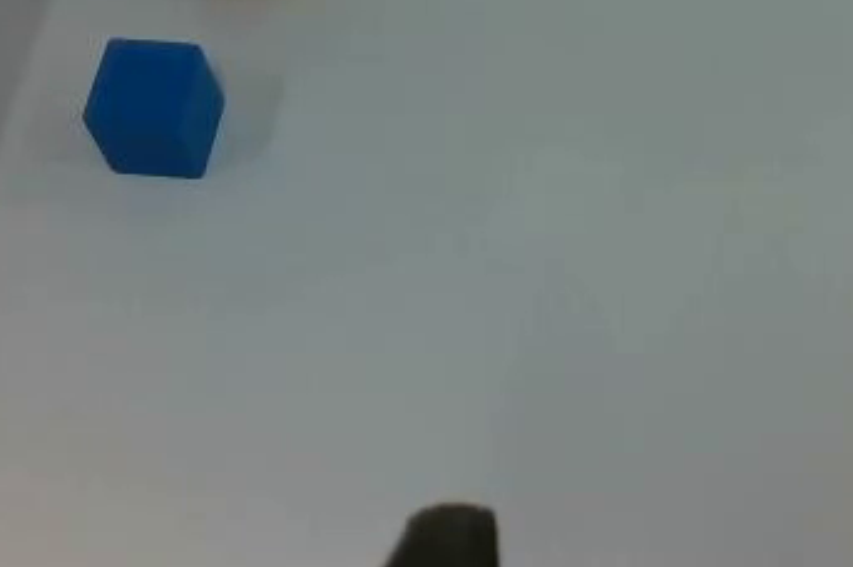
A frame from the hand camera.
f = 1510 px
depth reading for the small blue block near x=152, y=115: 17.4 inches.
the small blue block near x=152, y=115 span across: 1.6 inches.
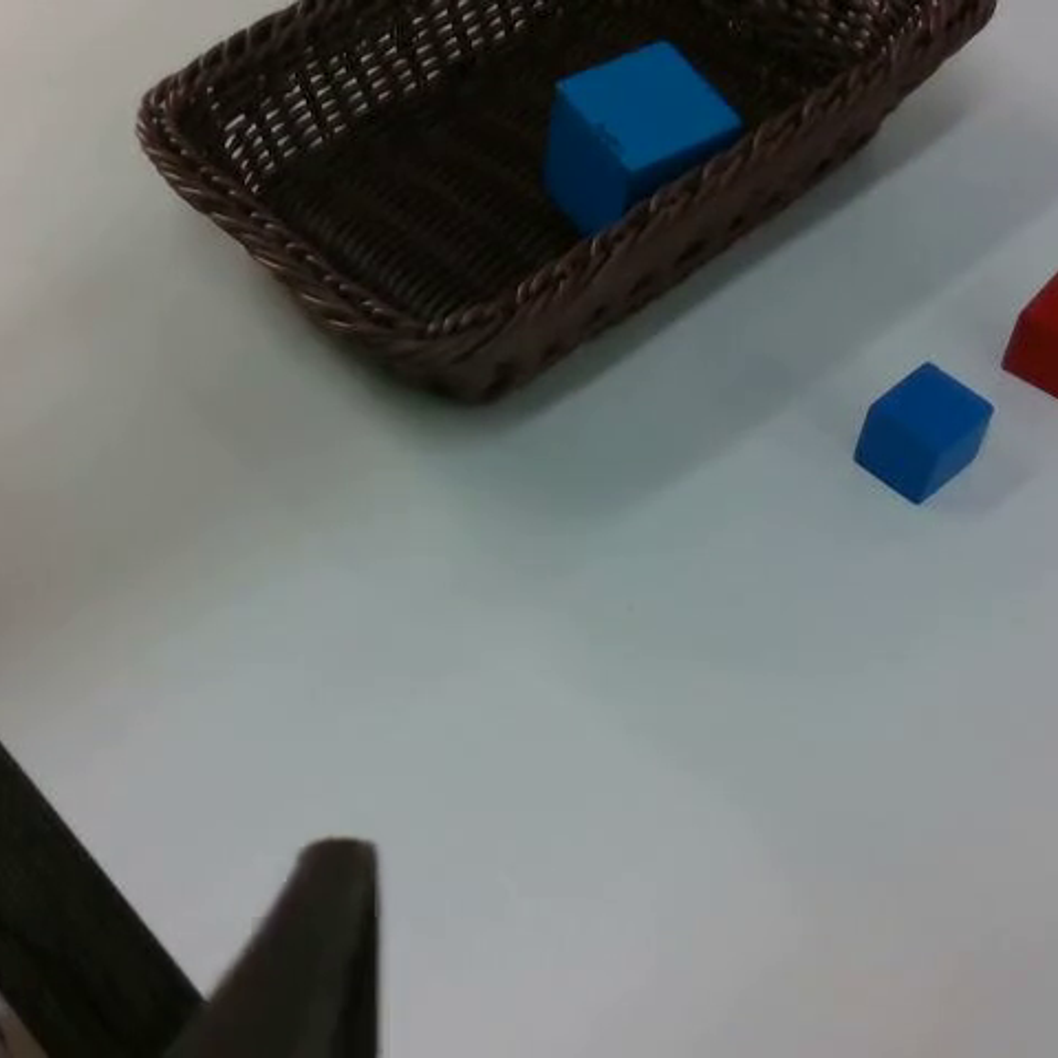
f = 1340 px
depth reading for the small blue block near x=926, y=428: 17.8 inches.
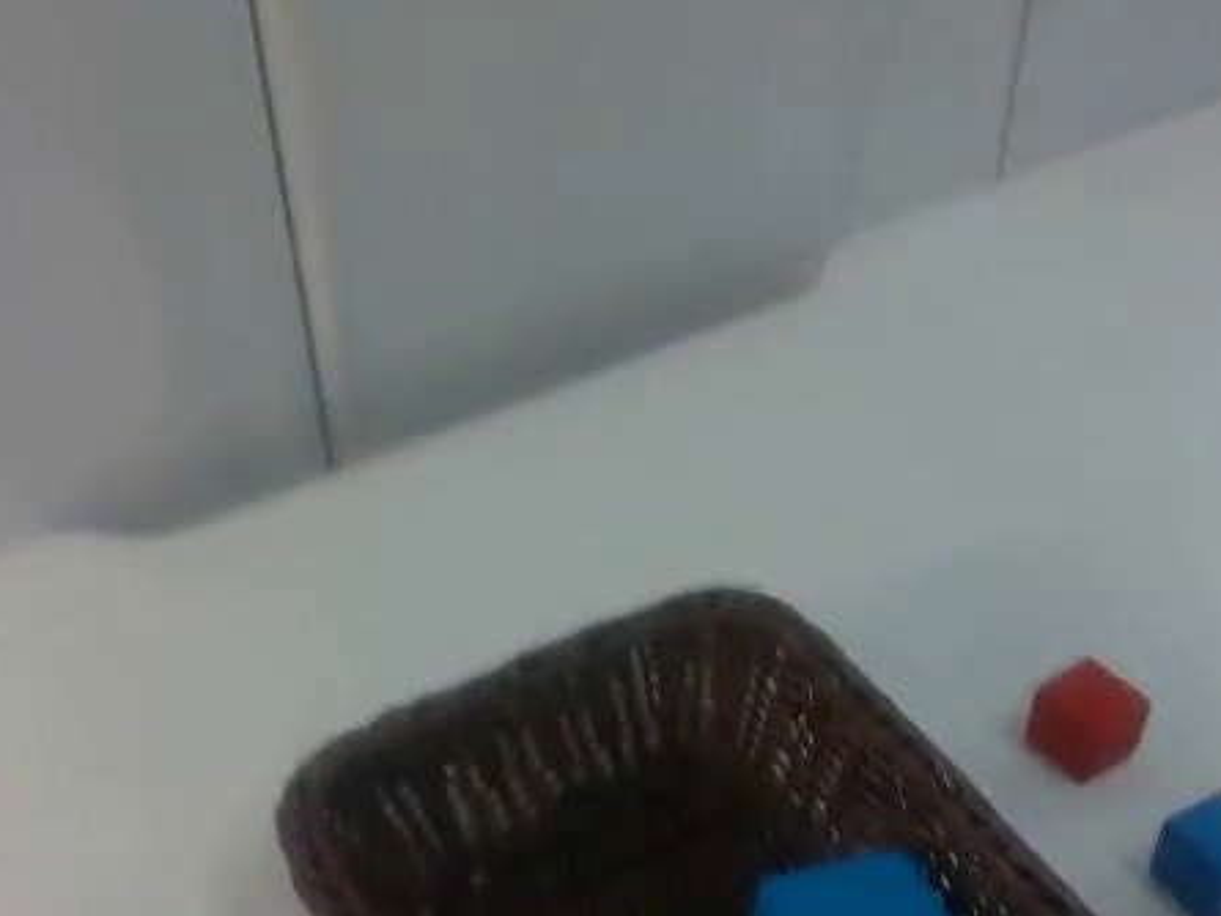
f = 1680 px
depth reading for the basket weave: 22.7 inches.
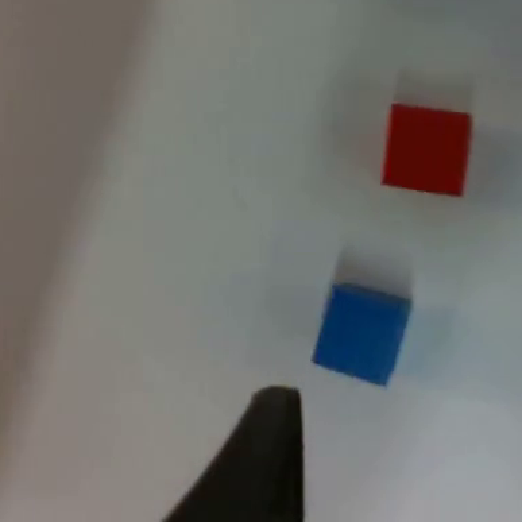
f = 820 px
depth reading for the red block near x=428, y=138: 12.2 inches.
